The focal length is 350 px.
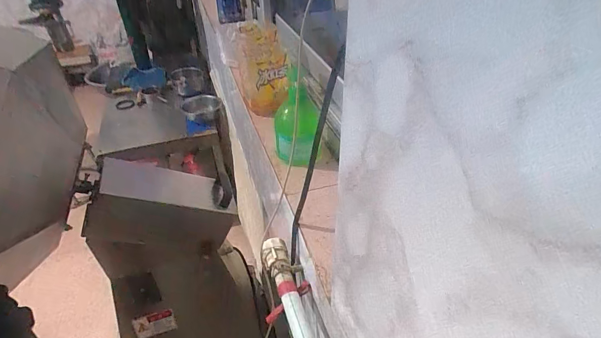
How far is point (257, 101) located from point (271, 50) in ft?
0.379

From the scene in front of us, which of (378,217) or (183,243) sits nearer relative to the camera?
(378,217)

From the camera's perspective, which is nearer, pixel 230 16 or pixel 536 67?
pixel 536 67

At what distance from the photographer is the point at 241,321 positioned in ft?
3.197

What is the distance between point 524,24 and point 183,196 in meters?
0.714

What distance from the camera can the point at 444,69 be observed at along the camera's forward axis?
0.942ft

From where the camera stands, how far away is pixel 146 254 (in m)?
0.848

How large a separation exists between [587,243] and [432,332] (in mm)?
120

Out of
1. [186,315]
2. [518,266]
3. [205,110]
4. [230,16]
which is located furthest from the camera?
[205,110]

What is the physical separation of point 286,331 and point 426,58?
32.90 inches

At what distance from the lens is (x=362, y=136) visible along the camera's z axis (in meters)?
0.224

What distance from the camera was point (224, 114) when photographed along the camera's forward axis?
5.187 ft

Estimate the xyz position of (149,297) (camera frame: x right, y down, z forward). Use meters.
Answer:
(-0.387, 0.329, 0.905)

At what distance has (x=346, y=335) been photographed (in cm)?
37.8

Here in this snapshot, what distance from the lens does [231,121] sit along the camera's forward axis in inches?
62.17

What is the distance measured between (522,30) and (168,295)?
36.72 inches

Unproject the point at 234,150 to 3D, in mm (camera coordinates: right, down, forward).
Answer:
(-314, -90, 1675)

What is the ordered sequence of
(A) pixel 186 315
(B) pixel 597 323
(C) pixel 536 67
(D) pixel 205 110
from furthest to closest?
(D) pixel 205 110 > (A) pixel 186 315 > (C) pixel 536 67 > (B) pixel 597 323

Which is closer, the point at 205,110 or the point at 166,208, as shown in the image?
the point at 166,208

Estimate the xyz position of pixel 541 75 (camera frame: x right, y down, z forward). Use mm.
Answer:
(216, -84, 316)

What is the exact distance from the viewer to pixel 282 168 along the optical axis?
2.052ft

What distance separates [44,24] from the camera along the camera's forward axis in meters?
1.656
